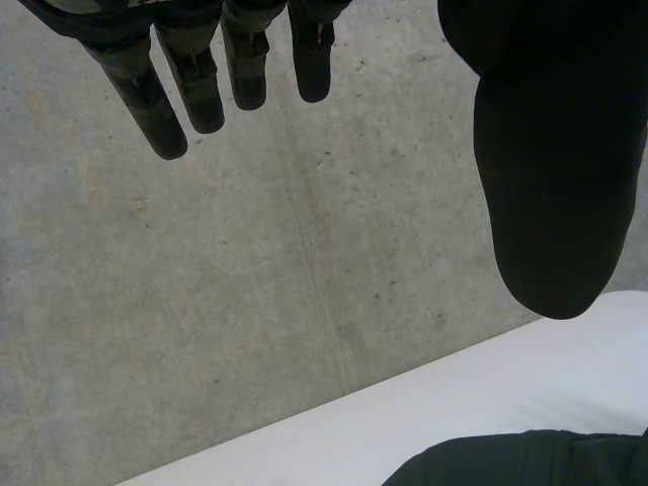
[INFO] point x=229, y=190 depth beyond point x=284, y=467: 10.9 centimeters.
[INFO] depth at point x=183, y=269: 64.2 centimeters.
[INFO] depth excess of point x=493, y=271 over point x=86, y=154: 19.0 centimeters.
